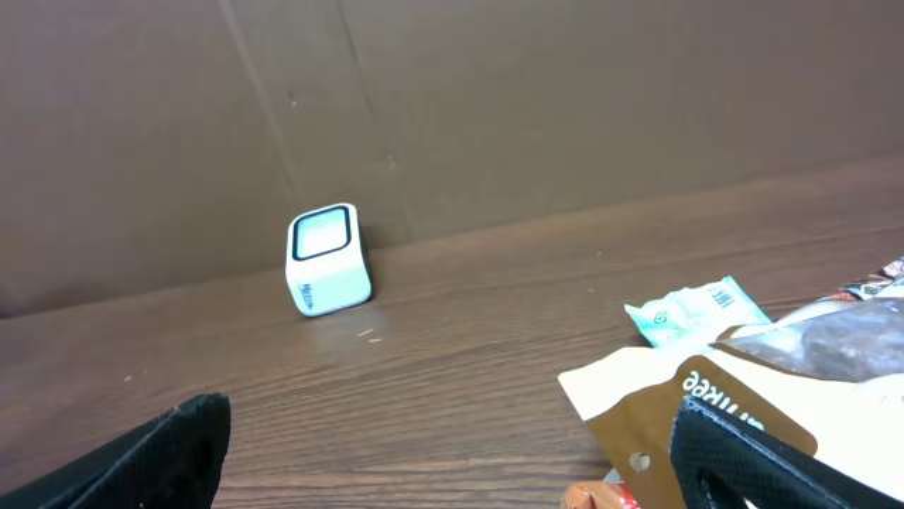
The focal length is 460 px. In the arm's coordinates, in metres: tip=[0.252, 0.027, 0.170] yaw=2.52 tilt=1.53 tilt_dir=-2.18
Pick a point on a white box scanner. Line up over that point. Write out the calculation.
White box scanner: at (328, 275)
Where the gripper would land: below the image
Offset right in the image ≈ -0.182 m
Offset up in the image ≈ 0.384 m
Image right, in the arm's axes = (cos(yaw), sin(yaw)) = (cos(2.52), sin(2.52)) = (-0.813, 0.582)
Image up, in the arm's axes = (-sin(yaw), cos(yaw)) = (-0.582, -0.813)
Move = offset right × image right + offset up × image up = -0.182 × (-0.813, 0.582) + 0.384 × (-0.582, -0.813) = (-0.076, -0.418) m
Target = tip + move = (0.252, 0.027) + (-0.076, -0.418) = (0.176, -0.391) m
Length of the move = √((-0.076)² + (-0.418)²) = 0.425 m
Lined up before the move (within 0.02 m)? 0.425 ≥ 0.02, so no
